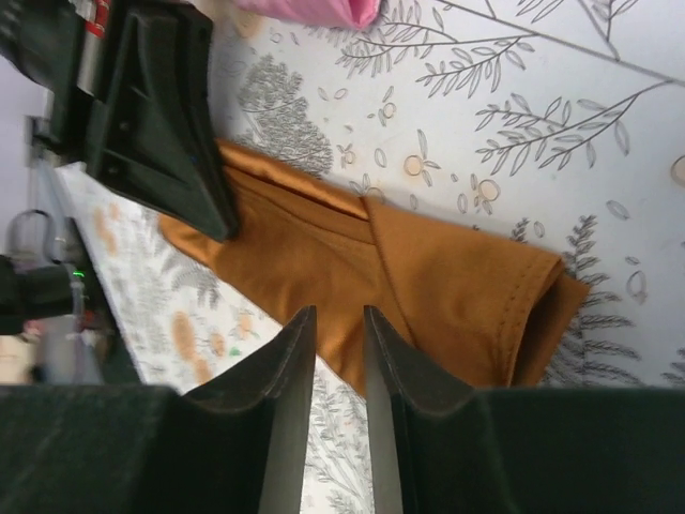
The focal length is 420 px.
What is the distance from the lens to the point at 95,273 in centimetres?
49.4

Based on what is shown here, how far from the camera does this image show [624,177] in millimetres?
119

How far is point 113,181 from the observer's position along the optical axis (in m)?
0.240

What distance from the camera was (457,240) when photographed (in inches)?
5.87

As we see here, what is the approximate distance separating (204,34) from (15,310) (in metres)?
0.395

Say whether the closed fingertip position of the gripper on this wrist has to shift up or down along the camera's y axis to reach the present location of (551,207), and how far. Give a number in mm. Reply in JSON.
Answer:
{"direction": "up", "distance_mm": 37}

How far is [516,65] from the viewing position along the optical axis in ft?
0.449

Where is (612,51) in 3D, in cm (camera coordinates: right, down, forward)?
(7.7, -6.0, 11.8)

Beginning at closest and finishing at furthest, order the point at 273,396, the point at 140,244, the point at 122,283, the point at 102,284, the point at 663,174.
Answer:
the point at 273,396
the point at 663,174
the point at 140,244
the point at 122,283
the point at 102,284

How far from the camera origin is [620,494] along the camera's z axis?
0.029 meters

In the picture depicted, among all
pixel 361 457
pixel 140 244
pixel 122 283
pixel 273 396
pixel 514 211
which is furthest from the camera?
pixel 122 283

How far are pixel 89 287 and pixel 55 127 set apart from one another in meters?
0.332

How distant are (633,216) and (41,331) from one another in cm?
91.8

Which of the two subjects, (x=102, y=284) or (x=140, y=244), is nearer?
(x=140, y=244)

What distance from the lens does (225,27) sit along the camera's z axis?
25.1 cm

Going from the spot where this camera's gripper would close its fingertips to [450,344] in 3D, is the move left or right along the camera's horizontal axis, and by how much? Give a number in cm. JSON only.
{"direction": "right", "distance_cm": 3.9}

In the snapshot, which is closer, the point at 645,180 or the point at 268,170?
the point at 645,180

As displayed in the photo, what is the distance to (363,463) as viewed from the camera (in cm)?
20.7

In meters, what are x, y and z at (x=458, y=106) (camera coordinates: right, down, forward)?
(0.042, -0.057, 0.153)

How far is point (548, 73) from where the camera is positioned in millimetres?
130

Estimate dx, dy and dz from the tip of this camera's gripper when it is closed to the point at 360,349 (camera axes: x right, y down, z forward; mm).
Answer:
(9, 19, 34)

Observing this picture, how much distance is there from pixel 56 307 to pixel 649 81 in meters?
0.565

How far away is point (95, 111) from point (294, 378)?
0.632ft

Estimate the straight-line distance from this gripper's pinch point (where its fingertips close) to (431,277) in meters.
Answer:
0.036

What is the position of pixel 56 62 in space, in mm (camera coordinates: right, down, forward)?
(-137, -95, 198)

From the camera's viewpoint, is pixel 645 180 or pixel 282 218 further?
pixel 282 218

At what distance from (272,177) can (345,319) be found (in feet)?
0.277
